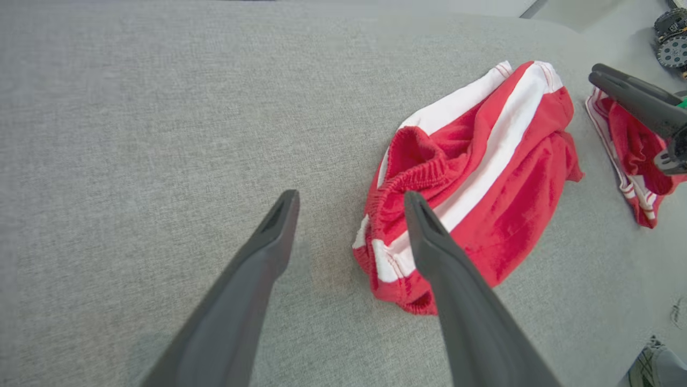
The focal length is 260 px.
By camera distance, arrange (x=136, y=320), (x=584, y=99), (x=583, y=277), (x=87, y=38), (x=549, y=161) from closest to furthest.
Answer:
(x=136, y=320), (x=87, y=38), (x=549, y=161), (x=583, y=277), (x=584, y=99)

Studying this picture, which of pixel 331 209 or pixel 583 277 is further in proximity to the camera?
pixel 583 277

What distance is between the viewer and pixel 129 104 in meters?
0.170

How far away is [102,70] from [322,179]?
16.9 cm

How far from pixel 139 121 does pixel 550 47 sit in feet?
1.782

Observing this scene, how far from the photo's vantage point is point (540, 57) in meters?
0.369

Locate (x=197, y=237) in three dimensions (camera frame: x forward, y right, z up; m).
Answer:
(0.157, -0.088, -0.033)

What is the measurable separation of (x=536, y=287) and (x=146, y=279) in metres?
0.302

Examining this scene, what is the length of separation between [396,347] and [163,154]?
201 mm

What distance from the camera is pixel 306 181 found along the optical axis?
189 millimetres

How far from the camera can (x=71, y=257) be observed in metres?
0.135

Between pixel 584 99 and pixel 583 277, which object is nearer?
pixel 583 277

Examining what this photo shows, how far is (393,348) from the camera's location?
175 mm

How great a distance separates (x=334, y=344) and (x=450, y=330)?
122mm

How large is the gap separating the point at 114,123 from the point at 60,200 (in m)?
0.055

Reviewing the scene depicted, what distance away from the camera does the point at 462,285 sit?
6.7cm

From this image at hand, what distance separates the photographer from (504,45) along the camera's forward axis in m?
0.350

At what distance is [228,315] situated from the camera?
0.061m

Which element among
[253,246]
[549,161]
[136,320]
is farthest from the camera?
[549,161]

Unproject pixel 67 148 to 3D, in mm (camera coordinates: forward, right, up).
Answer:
(151, -167, 21)

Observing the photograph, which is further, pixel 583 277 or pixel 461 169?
pixel 583 277

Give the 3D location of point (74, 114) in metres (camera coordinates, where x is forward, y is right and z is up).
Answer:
(0.158, -0.170, 0.043)

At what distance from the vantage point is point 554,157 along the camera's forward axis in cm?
22.9
